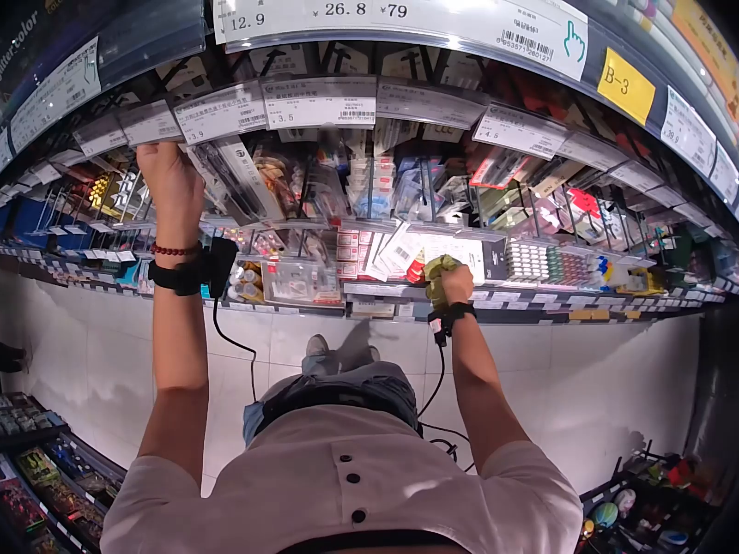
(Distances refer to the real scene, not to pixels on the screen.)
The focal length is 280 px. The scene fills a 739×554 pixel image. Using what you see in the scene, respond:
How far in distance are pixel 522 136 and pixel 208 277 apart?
34.3 centimetres

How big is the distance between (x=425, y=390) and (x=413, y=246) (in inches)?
34.72

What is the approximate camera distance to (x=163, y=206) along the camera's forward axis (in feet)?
0.677

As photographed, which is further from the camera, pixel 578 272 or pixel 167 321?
pixel 578 272

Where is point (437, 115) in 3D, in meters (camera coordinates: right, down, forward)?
(0.052, -0.122, 0.185)

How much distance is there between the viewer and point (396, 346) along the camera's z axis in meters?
1.311

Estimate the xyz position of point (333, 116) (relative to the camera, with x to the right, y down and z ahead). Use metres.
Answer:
(-0.025, -0.115, 0.179)

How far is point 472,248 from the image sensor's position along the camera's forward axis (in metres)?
0.691

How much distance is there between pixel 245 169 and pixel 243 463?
0.298m

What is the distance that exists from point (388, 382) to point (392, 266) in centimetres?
29.0

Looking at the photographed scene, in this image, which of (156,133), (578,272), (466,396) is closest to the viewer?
(156,133)

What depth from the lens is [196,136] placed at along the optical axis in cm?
17.8

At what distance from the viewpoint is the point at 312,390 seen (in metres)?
0.419

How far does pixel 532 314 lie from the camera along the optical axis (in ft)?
3.935

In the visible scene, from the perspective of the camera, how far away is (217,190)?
278mm

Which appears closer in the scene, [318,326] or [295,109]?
[295,109]

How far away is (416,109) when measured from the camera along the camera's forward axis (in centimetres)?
18.2

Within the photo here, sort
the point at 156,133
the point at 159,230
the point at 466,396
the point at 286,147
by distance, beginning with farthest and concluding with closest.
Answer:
the point at 286,147, the point at 466,396, the point at 159,230, the point at 156,133

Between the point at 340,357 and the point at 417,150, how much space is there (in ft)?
3.251

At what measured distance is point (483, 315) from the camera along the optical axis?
122.8cm

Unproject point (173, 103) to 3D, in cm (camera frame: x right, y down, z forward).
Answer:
(-15.5, -13.9, 15.3)

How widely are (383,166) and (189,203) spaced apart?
13.54 inches

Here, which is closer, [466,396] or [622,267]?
[466,396]
